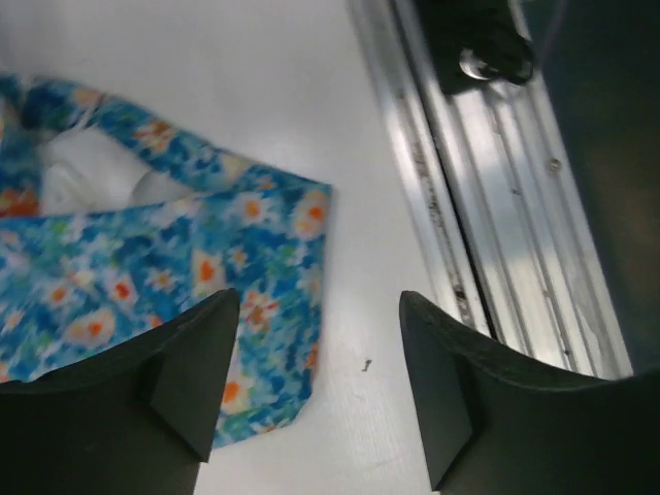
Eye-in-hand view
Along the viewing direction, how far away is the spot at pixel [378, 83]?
33.9 cm
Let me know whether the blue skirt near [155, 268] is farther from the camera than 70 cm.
no
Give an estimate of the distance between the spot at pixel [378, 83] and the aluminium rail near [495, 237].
16.1 cm
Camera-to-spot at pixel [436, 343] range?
9.6 cm
